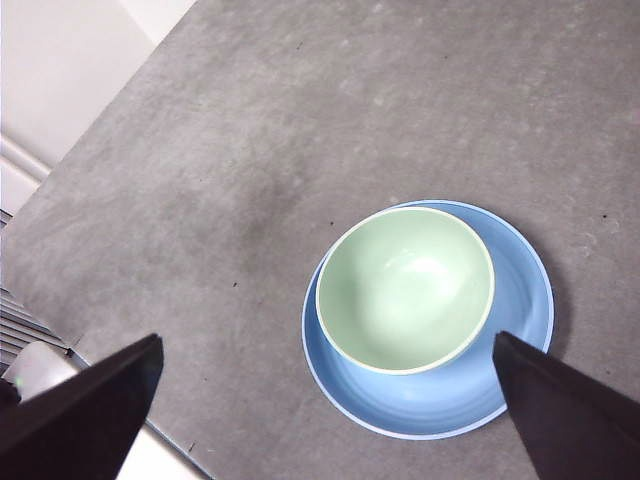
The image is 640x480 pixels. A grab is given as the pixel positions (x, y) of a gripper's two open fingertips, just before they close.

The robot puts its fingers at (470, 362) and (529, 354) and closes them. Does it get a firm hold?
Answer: No

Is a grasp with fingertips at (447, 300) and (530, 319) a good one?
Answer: Yes

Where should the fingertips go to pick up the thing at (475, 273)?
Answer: [[323, 344], [378, 311]]

